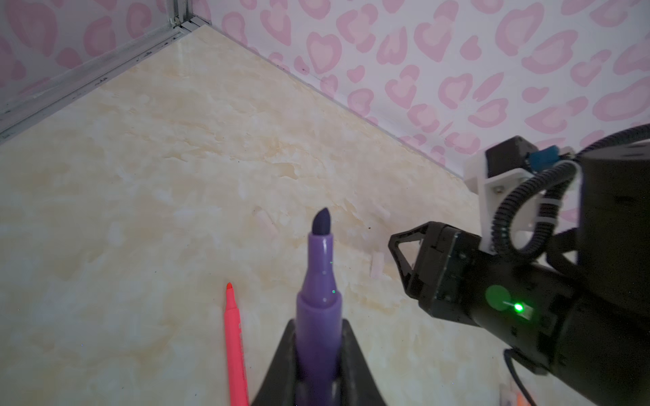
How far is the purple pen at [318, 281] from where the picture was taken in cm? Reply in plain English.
The distance between the camera and the purple pen at [318, 281] comes out to 6.6 centimetres.
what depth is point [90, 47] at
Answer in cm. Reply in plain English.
The camera is separated from point [90, 47] by 35.5 centimetres.
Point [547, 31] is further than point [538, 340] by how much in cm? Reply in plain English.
Relative to the camera, point [547, 31] is deeper than point [538, 340] by 22.9 centimetres.
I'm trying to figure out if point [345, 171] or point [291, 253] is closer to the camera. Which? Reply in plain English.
Out of point [345, 171] and point [291, 253], closest to the camera is point [291, 253].
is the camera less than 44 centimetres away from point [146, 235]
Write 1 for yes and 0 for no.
1
